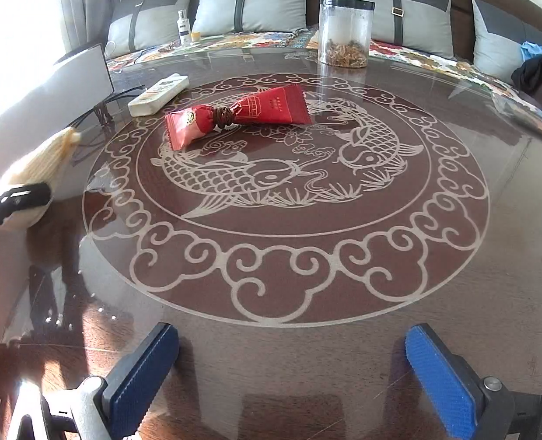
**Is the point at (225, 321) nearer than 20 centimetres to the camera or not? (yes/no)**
yes

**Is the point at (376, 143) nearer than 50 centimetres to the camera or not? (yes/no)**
yes

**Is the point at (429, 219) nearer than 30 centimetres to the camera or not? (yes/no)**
yes

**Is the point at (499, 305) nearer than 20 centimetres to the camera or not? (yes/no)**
yes

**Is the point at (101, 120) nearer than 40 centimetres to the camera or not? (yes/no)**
yes

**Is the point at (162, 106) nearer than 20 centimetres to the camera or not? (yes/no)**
no

